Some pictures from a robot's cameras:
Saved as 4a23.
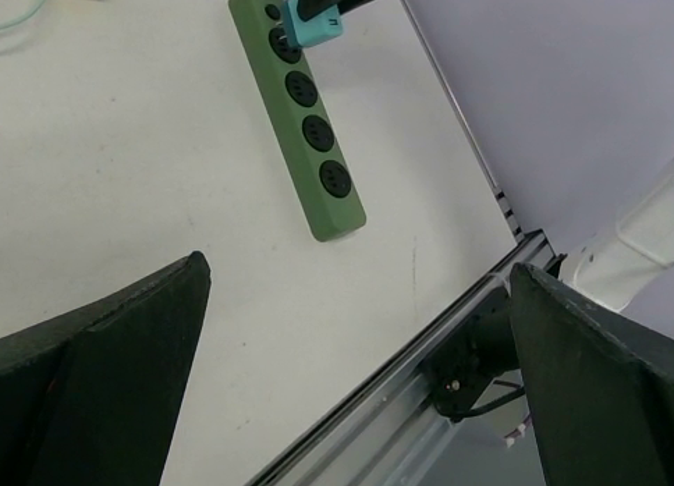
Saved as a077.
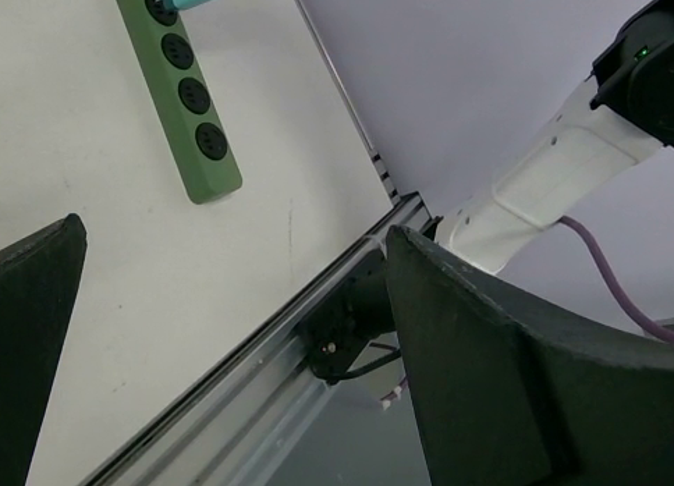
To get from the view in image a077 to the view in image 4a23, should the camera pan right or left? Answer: left
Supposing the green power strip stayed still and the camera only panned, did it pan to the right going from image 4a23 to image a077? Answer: yes
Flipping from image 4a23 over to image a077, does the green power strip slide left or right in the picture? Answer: left
